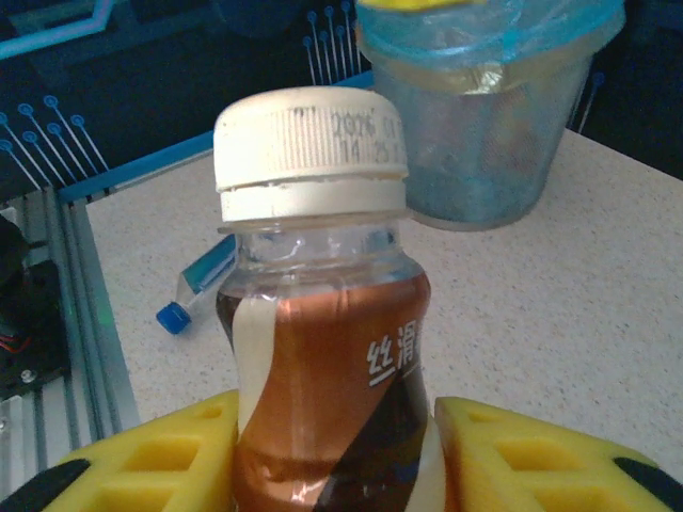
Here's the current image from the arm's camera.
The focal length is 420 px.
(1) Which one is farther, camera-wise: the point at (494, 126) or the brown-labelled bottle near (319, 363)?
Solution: The point at (494, 126).
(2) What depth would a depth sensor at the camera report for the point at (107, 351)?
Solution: 46.5cm.
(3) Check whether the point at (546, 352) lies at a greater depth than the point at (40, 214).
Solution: No.
